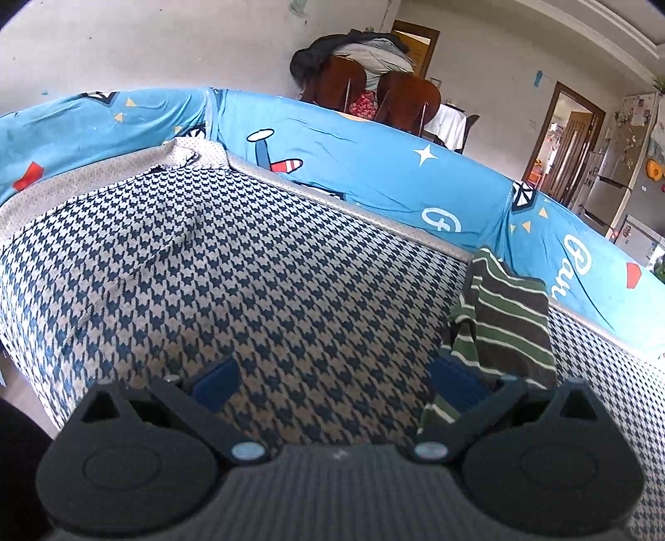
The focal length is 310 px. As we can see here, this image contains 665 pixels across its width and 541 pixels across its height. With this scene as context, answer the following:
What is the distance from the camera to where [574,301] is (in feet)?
1.663

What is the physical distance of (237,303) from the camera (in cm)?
30.9

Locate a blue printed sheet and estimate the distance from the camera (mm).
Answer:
(374, 167), 573 mm

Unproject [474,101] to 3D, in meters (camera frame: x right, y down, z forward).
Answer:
(1.793, -2.458, 3.296)

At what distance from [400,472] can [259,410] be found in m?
0.191

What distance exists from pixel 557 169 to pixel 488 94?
5.310 feet

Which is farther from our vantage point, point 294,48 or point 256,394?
point 294,48

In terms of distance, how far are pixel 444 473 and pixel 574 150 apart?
505.6cm

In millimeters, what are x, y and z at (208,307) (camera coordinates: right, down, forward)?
(-131, 20, 289)

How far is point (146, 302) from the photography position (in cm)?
26.7

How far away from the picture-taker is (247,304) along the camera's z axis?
1.030 feet

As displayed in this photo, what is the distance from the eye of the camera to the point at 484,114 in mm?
3317

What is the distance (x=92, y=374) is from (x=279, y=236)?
1.032 feet

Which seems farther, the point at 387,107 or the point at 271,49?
the point at 387,107

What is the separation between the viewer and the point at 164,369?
0.719ft

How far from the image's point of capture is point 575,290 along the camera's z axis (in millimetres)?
503

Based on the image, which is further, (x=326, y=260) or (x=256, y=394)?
(x=326, y=260)

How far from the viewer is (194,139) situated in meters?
0.587
